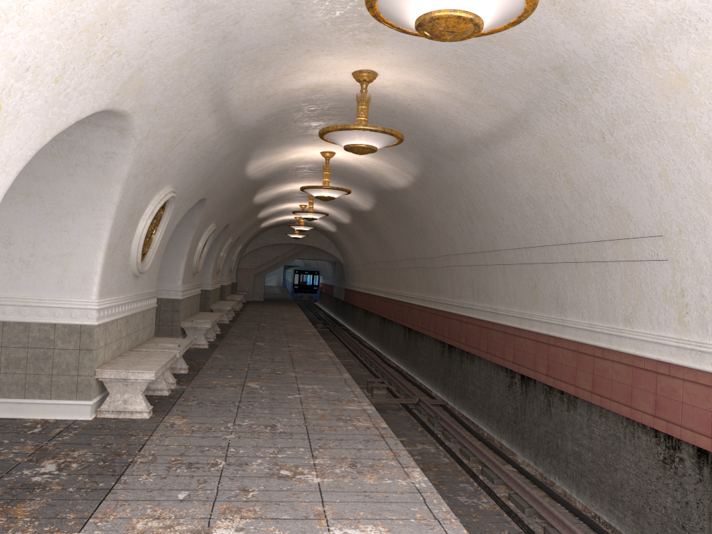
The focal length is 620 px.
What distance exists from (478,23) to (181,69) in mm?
2775

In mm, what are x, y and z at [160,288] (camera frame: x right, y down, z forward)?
(-3886, 421, 12243)

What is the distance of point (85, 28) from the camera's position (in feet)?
11.7

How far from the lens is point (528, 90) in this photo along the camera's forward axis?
20.5 feet

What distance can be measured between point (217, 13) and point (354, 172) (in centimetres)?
910

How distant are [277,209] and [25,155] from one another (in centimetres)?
1824

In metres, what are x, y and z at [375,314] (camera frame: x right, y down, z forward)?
(0.74, 1.78, 23.00)

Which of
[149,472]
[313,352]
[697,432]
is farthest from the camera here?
[313,352]

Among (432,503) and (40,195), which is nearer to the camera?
(432,503)

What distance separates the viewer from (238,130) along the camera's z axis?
8376mm

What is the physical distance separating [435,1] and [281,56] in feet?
10.4

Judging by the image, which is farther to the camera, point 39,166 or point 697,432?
point 39,166

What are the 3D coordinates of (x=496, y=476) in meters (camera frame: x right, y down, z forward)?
(1.87, 2.80, 8.24)

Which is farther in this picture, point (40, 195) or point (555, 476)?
point (555, 476)

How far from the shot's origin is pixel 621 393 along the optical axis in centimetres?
666

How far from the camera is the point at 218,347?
12.7 metres

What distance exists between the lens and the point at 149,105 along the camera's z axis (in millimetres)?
5315

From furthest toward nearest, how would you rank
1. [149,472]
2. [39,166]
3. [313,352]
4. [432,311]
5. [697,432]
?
1. [432,311]
2. [313,352]
3. [39,166]
4. [697,432]
5. [149,472]

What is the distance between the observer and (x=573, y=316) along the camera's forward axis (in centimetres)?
780

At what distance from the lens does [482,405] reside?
11.2 metres

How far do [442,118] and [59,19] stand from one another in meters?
5.65

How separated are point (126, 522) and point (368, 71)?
5277 mm

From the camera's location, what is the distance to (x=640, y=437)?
21.2ft
